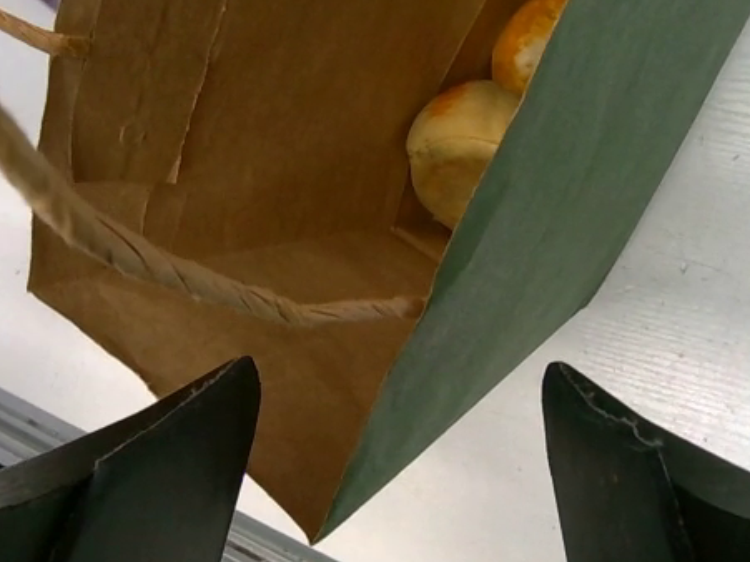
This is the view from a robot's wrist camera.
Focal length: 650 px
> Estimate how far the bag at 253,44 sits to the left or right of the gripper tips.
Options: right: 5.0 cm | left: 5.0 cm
left: 5.0 cm
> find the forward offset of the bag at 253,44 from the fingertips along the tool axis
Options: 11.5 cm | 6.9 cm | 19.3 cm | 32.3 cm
11.5 cm
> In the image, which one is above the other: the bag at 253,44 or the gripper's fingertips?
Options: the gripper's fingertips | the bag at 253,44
the bag at 253,44
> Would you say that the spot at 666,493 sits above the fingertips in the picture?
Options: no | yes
no
